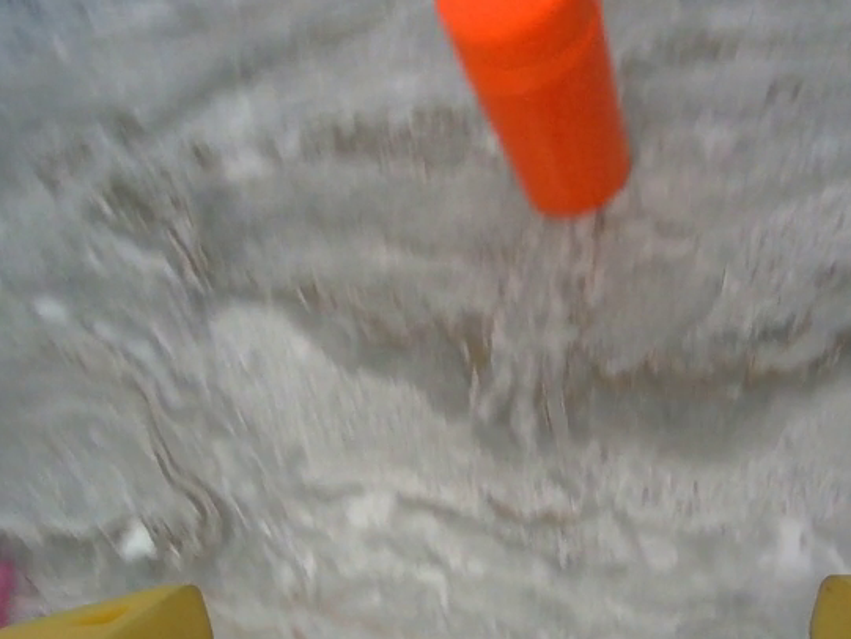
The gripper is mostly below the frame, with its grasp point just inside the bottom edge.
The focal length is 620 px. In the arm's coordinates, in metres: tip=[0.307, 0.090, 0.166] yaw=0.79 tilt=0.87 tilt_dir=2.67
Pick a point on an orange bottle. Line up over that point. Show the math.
Orange bottle: at (532, 55)
Where the gripper would land: (649, 613)
Error right in the image: about -0.006 m
Error up in the image: about 0.166 m
Image right, in the arm's axes = (cos(yaw), sin(yaw)) = (cos(0.79), sin(0.79)) = (0.704, 0.710)
Image up, in the arm's axes = (-sin(yaw), cos(yaw)) = (-0.710, 0.704)
Move = error right * image right + error up * image up = -0.006 * (0.704, 0.710) + 0.166 * (-0.710, 0.704) = (-0.122, 0.113) m
Target = tip + move = (0.307, 0.090) + (-0.122, 0.113) = (0.185, 0.203) m
Distance to move = sqrt((-0.122)^2 + 0.113^2) = 0.166 m
Lined up before moving (within 0.02 m)? 0.166 >= 0.02, so no
